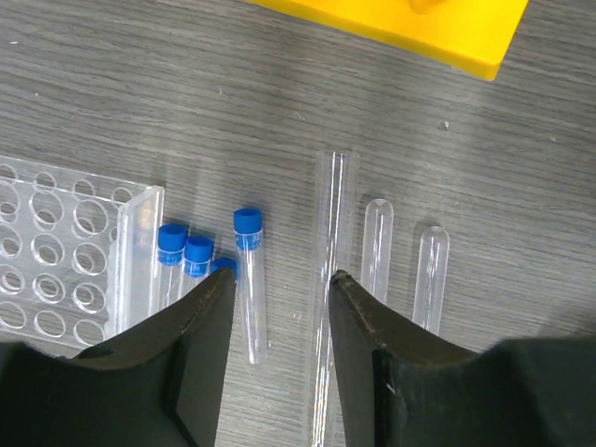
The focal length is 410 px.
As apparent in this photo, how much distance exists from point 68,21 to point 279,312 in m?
0.162

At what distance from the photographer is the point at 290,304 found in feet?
0.673

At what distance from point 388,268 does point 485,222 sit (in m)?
0.048

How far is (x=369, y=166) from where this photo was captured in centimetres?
18.0

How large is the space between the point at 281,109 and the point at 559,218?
0.433 ft

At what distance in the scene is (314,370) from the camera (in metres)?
0.218

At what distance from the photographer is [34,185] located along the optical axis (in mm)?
190

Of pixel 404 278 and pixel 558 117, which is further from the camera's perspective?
pixel 404 278

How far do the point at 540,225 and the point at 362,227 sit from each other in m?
0.079

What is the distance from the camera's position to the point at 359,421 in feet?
0.277

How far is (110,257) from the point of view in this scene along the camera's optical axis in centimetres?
19.9

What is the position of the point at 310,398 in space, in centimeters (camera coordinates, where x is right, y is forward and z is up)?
(0.7, 22.4, -9.7)

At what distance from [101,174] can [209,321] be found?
12.5 centimetres

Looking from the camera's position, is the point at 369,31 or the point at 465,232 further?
the point at 465,232

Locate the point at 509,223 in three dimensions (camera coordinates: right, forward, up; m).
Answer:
(0.095, 0.184, 0.000)

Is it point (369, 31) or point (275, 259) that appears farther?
point (275, 259)

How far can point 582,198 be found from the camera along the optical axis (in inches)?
7.02

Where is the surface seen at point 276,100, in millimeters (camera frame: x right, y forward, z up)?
(-9, 173, 52)

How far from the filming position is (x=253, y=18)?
16.3 cm

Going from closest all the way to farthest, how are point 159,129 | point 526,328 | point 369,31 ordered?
1. point 369,31
2. point 159,129
3. point 526,328

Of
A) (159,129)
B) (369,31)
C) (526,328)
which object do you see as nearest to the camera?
(369,31)

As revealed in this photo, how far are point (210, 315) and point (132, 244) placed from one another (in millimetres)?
110

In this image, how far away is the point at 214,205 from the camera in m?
0.190
